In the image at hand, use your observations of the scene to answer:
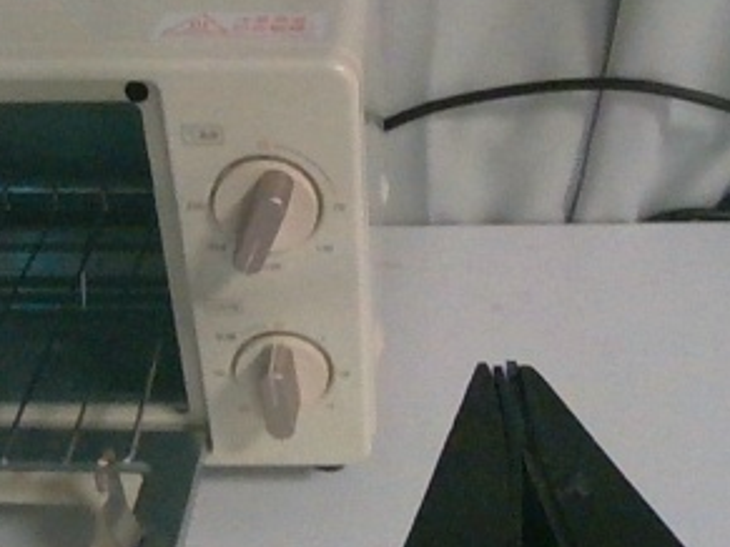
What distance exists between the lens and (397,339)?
1.677ft

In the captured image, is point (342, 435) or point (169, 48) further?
point (342, 435)

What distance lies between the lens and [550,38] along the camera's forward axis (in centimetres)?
51.7

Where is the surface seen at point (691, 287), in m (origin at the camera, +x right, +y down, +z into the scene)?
(0.177, 0.007, 0.543)

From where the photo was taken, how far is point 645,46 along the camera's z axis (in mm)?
506

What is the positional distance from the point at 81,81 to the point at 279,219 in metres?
0.075

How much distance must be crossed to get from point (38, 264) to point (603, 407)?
277 millimetres

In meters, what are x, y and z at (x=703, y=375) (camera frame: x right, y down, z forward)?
(0.164, 0.049, 0.489)

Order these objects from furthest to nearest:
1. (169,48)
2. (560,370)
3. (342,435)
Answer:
(560,370), (342,435), (169,48)

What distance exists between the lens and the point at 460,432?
8.8 centimetres

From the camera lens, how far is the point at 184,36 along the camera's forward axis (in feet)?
1.042

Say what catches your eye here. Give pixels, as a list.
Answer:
- black cable (666, 89)

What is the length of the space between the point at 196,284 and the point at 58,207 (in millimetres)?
194

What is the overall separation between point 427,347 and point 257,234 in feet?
0.684

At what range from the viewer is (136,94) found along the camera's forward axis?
31.4 cm

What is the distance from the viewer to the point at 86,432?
404 millimetres

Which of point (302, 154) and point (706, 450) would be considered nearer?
point (302, 154)

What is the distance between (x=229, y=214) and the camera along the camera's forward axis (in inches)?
13.07
